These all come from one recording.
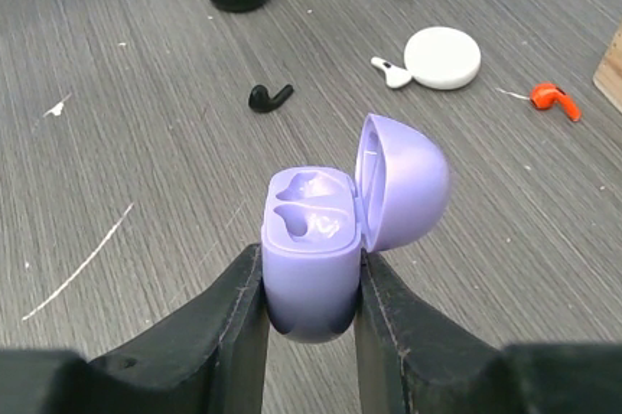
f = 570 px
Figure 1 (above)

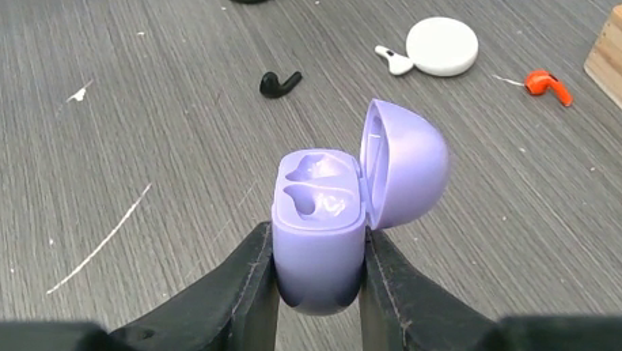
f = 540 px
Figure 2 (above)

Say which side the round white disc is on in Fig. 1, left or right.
right
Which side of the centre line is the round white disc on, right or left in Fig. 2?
right
